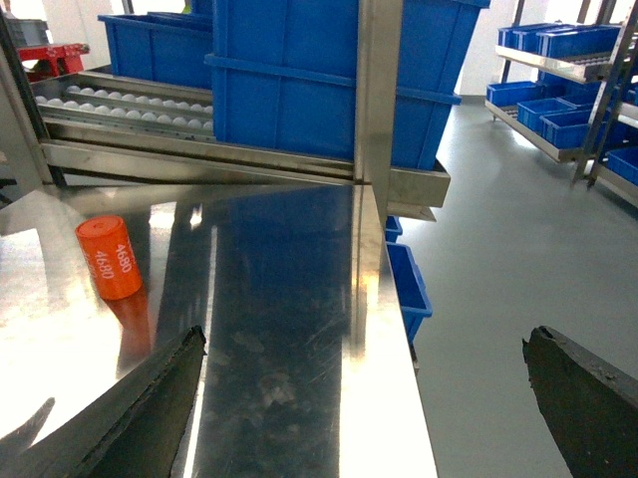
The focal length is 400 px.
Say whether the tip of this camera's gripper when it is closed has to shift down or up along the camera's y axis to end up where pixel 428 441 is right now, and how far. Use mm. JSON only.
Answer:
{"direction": "down", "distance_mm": 124}

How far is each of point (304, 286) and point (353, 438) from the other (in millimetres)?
206

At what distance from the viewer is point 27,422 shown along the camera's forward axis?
31.6 cm

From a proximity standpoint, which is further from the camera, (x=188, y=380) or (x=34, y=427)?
(x=34, y=427)

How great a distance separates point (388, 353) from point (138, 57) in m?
1.186

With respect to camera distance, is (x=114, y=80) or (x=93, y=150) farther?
(x=114, y=80)

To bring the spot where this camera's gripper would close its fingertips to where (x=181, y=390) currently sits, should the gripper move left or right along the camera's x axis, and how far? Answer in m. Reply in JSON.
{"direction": "left", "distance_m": 0.042}

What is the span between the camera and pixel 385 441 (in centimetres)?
30.3

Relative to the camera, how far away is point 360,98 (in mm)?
672

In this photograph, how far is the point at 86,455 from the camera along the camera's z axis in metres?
0.064

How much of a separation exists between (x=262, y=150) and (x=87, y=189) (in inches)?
13.00

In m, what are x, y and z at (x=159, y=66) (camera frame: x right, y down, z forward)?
(-0.489, -0.540, 1.173)

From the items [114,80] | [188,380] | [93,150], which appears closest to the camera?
[188,380]

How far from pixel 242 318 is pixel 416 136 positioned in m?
0.541

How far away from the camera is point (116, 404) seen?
0.244 ft

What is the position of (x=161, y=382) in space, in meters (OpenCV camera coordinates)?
(-0.034, 0.028, 0.083)

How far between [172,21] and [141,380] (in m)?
1.379

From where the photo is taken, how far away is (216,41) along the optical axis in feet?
2.384

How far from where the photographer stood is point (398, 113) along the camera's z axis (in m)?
0.766

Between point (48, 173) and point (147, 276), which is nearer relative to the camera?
point (147, 276)

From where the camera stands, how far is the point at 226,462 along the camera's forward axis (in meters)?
0.288

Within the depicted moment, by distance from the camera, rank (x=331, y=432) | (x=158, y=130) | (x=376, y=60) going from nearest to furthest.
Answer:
(x=331, y=432)
(x=376, y=60)
(x=158, y=130)

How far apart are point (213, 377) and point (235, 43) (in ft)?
2.032

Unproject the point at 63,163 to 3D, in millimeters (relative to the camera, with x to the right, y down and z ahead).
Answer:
(-490, -159, 742)

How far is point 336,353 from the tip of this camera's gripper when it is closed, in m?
0.294

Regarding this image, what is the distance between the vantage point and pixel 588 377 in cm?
7.6

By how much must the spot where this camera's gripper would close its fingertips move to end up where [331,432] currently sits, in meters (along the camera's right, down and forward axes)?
(-0.005, 0.120, 0.208)
